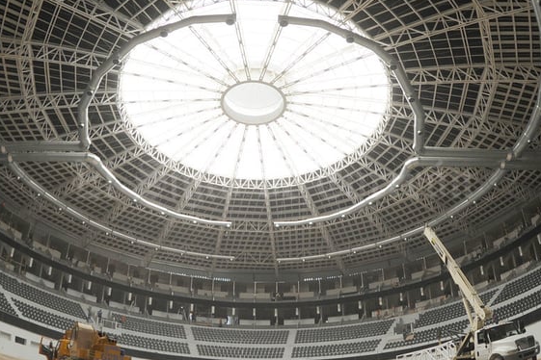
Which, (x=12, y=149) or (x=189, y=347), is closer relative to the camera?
(x=12, y=149)

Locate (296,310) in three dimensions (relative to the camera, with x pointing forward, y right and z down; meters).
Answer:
(64.54, 3.28, 16.48)

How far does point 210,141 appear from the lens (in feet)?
142

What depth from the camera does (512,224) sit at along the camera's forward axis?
165ft

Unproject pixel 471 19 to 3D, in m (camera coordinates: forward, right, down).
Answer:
(27.58, 10.76, -8.61)

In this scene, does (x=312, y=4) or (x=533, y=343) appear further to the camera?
(x=312, y=4)

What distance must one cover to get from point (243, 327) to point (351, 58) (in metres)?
39.9

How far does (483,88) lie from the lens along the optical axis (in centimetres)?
3276

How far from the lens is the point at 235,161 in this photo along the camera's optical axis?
45.4m

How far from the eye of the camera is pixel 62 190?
152 ft

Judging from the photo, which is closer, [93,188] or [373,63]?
[373,63]

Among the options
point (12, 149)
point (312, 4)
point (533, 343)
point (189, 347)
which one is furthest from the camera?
point (189, 347)

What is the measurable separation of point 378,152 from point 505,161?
32.1 feet

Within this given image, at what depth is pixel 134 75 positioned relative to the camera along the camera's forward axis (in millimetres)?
33836

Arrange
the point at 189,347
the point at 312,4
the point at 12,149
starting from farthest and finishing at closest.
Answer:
the point at 189,347 > the point at 12,149 > the point at 312,4

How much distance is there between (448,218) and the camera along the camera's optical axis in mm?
50481

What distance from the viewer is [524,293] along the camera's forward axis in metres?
42.4

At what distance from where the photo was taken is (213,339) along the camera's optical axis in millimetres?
58613

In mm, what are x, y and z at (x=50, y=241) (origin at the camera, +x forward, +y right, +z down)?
(55700, -23864, 6656)

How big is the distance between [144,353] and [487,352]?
116 ft

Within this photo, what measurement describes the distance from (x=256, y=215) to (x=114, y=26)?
2686 centimetres

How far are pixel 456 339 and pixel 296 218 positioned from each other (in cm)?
2605

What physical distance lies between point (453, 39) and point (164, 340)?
137 feet
